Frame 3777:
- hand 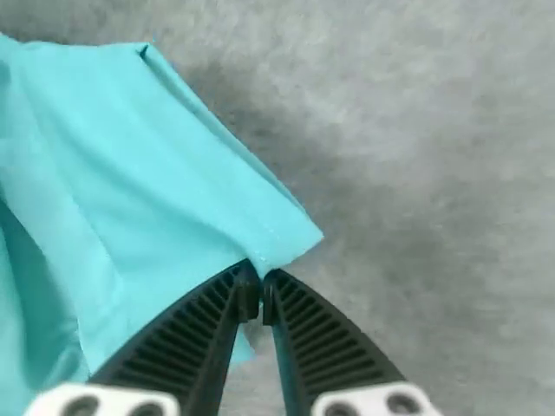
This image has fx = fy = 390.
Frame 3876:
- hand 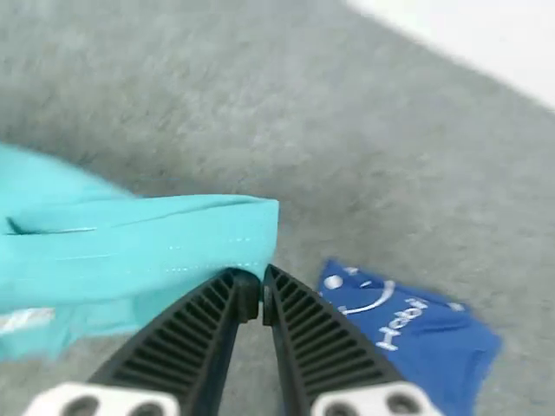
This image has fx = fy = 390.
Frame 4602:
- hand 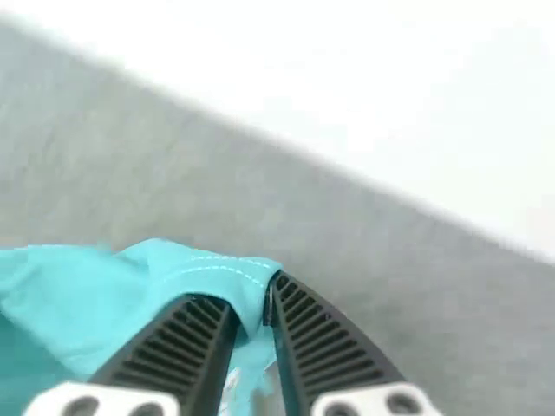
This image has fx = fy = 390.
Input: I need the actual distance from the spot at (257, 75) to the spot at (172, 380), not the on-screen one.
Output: ~40.8cm.
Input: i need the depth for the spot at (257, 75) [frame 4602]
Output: ~44.6cm.
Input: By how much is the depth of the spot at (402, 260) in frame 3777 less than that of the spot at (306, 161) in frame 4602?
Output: 25.8cm.
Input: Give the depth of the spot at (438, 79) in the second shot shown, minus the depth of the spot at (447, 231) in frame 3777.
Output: 22.2cm.
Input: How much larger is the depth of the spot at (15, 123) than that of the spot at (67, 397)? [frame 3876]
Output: ~23.4cm.
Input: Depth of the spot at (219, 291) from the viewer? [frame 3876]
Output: ~12.1cm.
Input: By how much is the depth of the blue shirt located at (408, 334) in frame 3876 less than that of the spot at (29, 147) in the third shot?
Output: 5.4cm.
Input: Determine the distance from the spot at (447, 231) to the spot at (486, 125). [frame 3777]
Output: ~6.6cm.
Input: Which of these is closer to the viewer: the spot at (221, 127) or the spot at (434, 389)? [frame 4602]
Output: The spot at (434, 389).
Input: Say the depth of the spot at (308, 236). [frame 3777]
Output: ~15.5cm.
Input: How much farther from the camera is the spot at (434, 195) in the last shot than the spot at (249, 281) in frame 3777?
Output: 36.2cm.
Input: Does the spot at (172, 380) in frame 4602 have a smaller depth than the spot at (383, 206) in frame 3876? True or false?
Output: True.
